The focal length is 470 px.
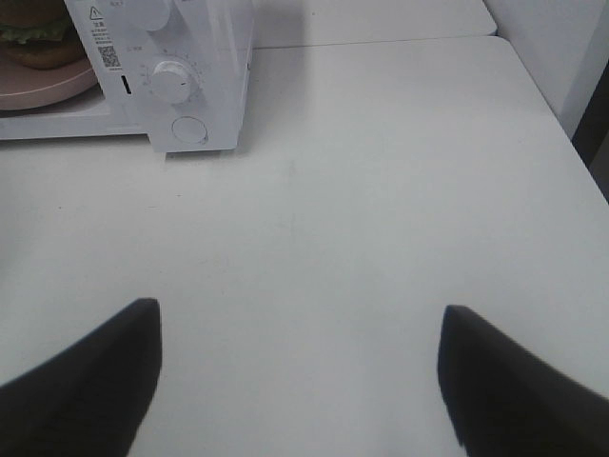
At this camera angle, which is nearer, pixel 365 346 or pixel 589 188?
pixel 365 346

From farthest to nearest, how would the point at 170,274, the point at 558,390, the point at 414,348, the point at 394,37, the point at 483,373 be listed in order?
the point at 394,37
the point at 170,274
the point at 414,348
the point at 483,373
the point at 558,390

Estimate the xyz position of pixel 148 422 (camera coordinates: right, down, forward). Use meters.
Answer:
(-0.033, 0.045, 0.102)

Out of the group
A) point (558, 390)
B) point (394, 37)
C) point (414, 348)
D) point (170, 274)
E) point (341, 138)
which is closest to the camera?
point (558, 390)

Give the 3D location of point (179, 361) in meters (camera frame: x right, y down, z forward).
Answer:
(-0.099, 0.119, 0.377)

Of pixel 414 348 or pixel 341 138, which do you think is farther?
pixel 341 138

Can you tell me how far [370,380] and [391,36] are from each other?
1.616 feet

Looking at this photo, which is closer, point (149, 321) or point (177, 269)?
point (149, 321)

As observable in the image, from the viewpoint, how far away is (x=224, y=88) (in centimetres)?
46.1

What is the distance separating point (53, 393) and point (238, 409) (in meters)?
0.292

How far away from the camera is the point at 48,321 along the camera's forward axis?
41.1cm

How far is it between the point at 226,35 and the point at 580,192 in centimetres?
37.6

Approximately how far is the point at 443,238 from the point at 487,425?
1.132 feet

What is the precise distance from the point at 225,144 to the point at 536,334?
13.47 inches

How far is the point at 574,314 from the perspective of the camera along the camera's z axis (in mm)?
378

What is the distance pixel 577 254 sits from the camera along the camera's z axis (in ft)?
1.362

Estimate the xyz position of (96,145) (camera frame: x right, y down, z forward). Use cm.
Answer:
(-24.3, -7.6, 55.8)

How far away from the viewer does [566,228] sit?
17.14 inches

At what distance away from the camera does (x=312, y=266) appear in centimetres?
42.7

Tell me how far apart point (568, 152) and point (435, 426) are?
12.84 inches

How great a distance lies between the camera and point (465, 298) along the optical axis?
0.394 meters

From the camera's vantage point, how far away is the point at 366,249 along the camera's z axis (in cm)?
43.4

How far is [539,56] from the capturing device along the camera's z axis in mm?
590
